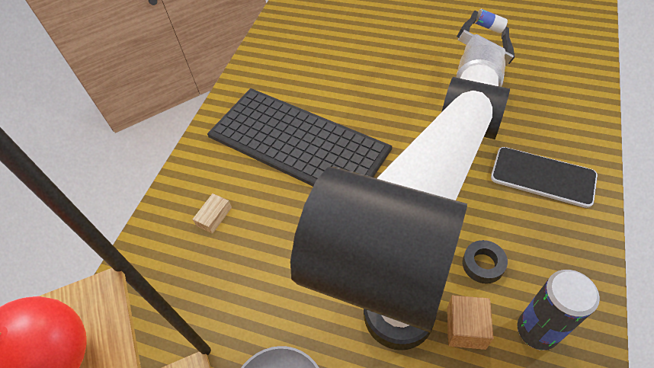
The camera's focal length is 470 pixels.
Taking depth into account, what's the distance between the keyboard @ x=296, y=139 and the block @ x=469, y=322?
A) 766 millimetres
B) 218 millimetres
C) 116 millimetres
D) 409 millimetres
D
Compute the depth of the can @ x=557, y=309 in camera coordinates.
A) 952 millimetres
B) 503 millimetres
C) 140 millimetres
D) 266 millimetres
B
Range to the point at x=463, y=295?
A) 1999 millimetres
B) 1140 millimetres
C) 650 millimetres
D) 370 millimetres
C
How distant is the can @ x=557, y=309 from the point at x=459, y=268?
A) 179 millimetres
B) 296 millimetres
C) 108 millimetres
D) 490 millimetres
A
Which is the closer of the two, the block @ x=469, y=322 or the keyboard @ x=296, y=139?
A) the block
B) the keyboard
A
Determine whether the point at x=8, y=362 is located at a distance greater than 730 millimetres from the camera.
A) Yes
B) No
B
